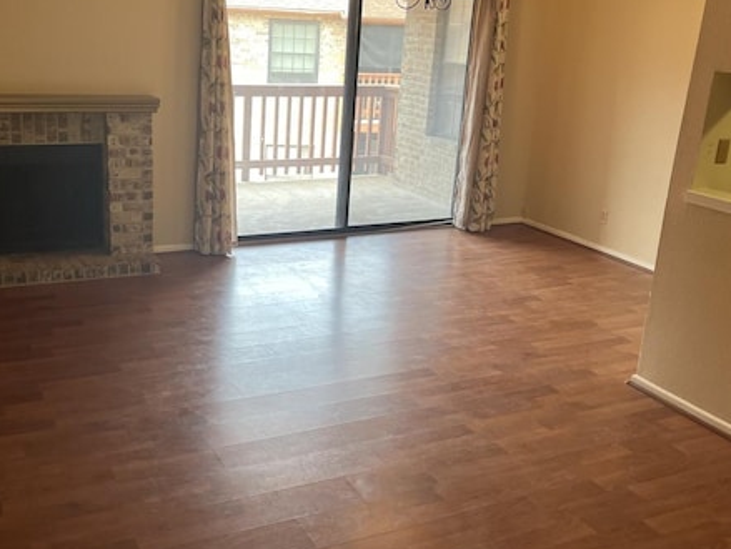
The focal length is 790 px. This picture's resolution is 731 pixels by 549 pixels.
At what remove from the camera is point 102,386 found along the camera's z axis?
3.75 metres

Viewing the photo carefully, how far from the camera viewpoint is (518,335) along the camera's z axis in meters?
4.77

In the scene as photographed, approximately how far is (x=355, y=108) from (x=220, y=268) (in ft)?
5.79

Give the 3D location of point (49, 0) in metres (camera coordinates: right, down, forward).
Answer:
(-2.04, -1.76, 4.94)

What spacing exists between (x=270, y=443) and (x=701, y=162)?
2373 millimetres

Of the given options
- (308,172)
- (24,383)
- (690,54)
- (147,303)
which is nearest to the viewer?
(24,383)

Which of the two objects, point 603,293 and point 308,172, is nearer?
point 603,293

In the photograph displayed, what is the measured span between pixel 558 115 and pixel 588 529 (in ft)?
15.2

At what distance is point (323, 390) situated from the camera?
3.89 meters

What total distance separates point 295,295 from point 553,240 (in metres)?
2.77

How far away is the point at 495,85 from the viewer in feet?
21.8

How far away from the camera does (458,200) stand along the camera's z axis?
6.98 metres

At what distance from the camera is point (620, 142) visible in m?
6.37

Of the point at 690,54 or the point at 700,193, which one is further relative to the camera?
the point at 690,54

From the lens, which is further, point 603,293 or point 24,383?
point 603,293

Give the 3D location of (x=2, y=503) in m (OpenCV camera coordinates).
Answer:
(-1.32, 0.83, 2.82)

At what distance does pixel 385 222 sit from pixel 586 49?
2175 mm

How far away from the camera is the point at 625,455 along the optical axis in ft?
11.6

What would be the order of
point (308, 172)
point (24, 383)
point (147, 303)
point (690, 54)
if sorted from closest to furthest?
point (24, 383) < point (147, 303) < point (690, 54) < point (308, 172)

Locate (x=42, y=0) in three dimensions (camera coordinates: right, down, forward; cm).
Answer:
(-207, -176, 492)

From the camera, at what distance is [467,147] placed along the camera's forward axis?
683cm

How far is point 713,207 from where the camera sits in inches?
147

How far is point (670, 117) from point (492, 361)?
2755mm
